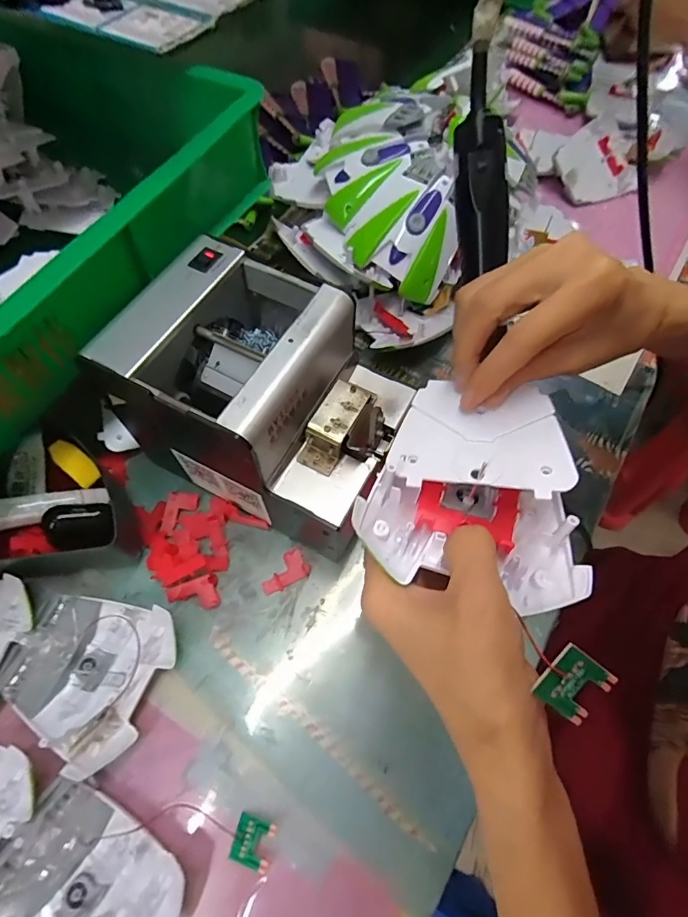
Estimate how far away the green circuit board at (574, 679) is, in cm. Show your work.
Edge pixels: (595, 660), (554, 711)
Actual span: about 2.5 cm
Apparent span = sqrt((595 - 554)^2 + (711 - 660)^2) = 65 px
Focal length: about 460 px
Depth = focal length * actual span / apparent span = 460 * 2.5 / 65 = 17.7 cm
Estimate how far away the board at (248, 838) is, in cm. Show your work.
Edge pixels: (258, 816), (243, 866)
Actual span: about 3.2 cm
Apparent span = sqrt((258 - 243)^2 + (866 - 816)^2) = 52 px
Depth = focal length * actual span / apparent span = 460 * 3.2 / 52 = 28.3 cm
